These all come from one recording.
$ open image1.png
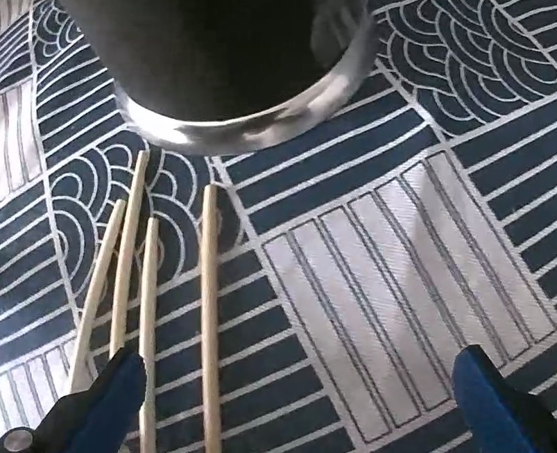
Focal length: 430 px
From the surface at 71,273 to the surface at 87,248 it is 1.2 centimetres.
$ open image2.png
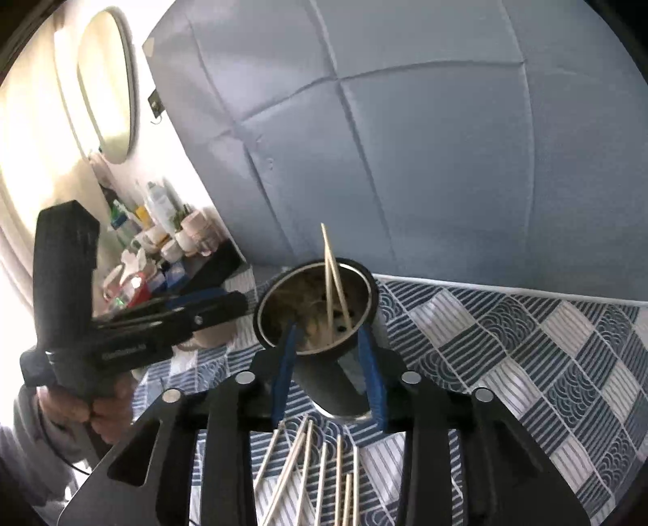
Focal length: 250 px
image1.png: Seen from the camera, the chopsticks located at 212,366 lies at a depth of 12.9 centimetres.
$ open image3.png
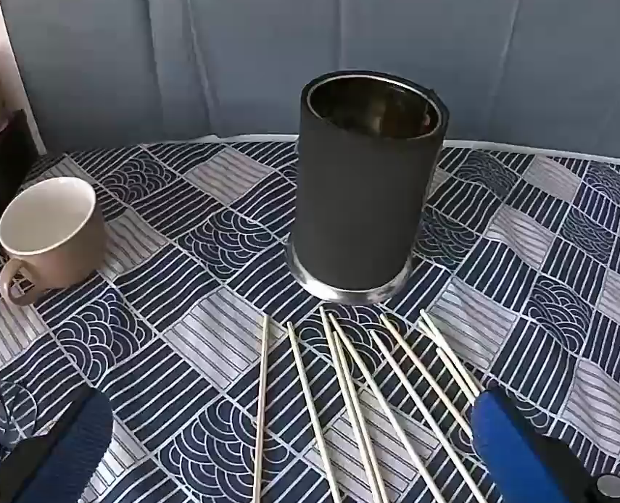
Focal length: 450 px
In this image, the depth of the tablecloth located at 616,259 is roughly 42.3 centimetres.
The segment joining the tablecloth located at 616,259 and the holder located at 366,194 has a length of 35.4 centimetres.
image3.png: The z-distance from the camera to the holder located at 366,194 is 26.6 centimetres.
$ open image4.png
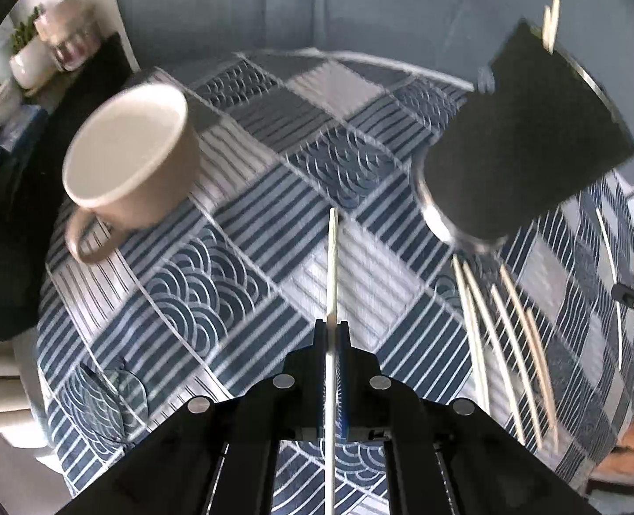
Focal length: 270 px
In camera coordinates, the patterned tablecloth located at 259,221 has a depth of 18.3 centimetres.
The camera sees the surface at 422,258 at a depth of 19.4 centimetres.
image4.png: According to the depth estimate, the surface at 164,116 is 14.2 centimetres from the camera.
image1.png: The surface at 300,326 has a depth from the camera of 13.0 centimetres.
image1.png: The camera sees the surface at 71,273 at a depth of 15.1 centimetres.
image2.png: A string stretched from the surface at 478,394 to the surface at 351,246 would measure 35.3 centimetres.
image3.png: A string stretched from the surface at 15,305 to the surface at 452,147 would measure 49.6 centimetres.
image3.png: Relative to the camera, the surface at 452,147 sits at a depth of 51.5 centimetres.
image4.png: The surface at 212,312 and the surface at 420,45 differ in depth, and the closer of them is the surface at 212,312.
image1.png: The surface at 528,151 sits 13.4 centimetres from the camera.
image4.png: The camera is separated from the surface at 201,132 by 20.2 centimetres.
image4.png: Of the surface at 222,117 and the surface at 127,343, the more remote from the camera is the surface at 222,117.
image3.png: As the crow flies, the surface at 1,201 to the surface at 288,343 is 34.9 centimetres.
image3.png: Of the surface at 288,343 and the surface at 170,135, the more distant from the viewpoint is the surface at 170,135.
